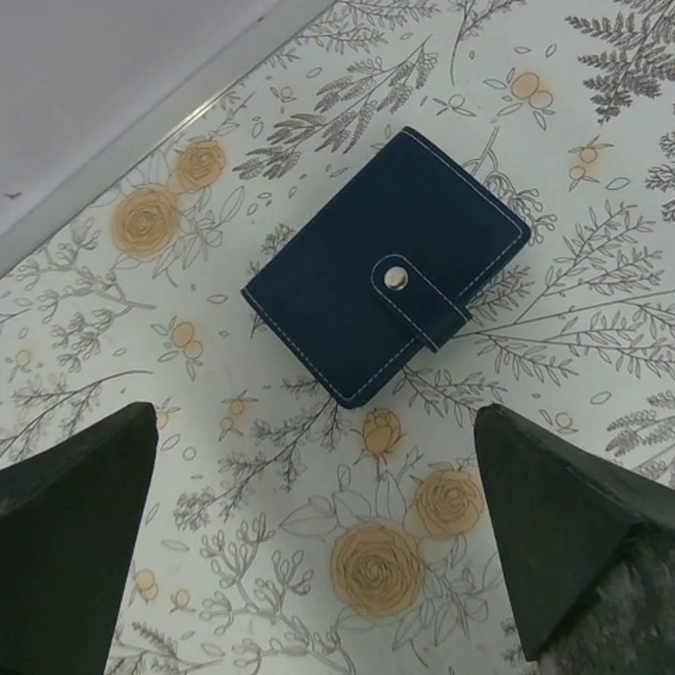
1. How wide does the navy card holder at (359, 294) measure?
Somewhere near 10.3 centimetres.
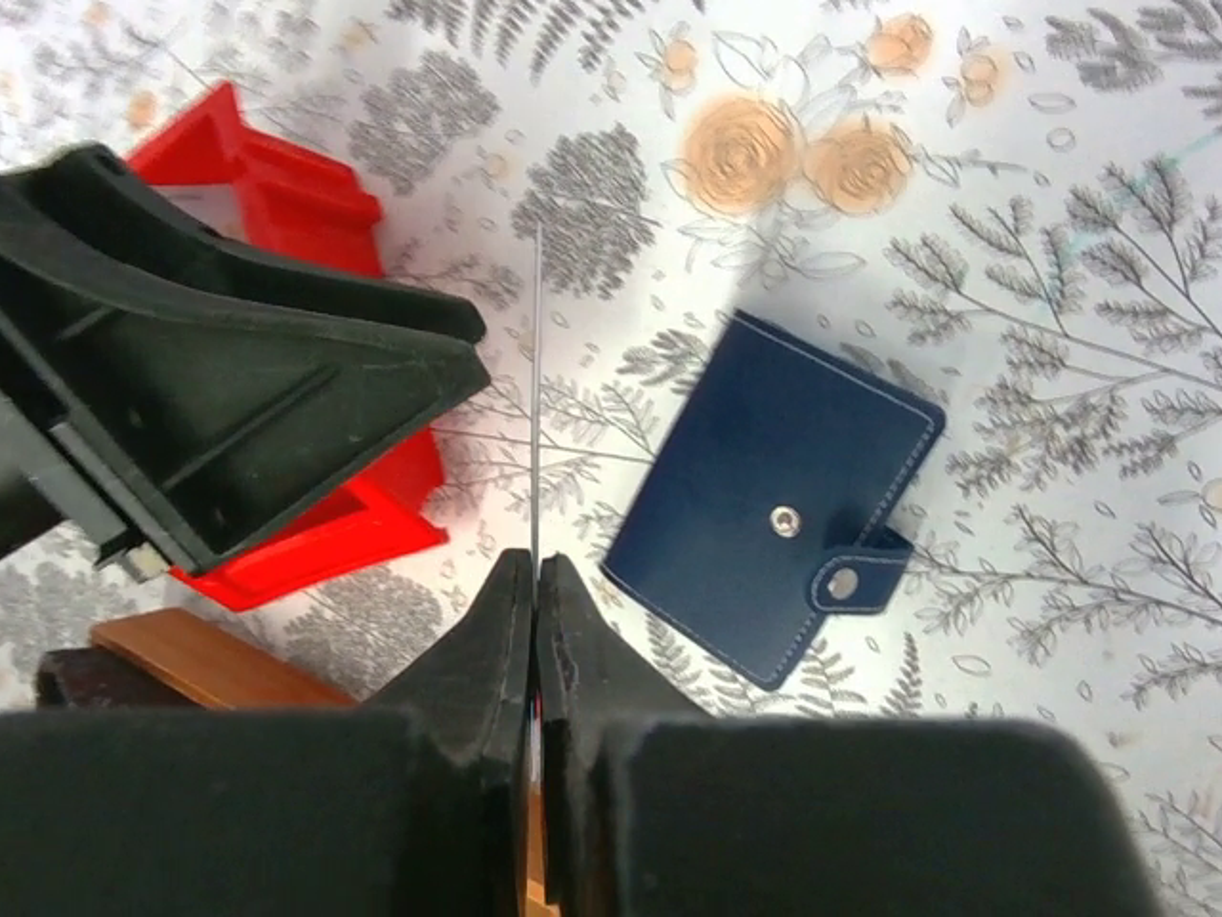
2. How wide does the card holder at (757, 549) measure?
Somewhere near 8.4 centimetres.
